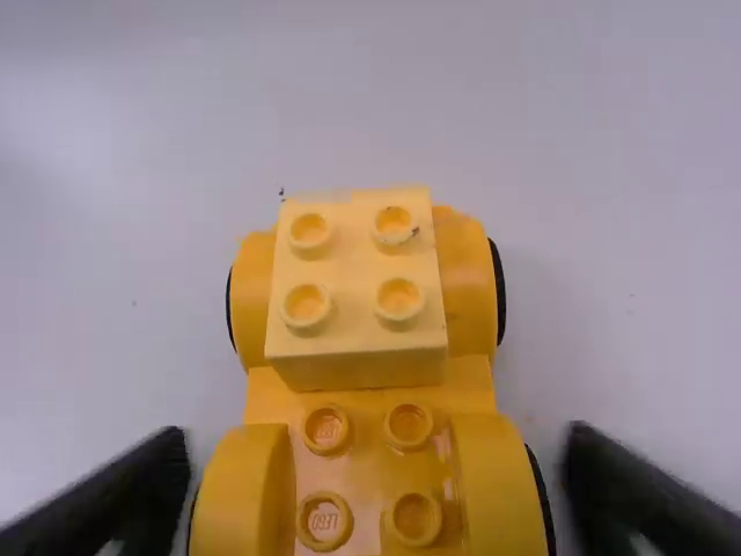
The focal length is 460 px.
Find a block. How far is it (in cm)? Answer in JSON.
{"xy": [356, 313], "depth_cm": 7.9}
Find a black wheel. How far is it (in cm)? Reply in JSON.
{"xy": [500, 298], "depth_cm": 9.7}
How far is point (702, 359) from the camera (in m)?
0.110
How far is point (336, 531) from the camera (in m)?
0.077
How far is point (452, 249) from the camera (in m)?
0.091
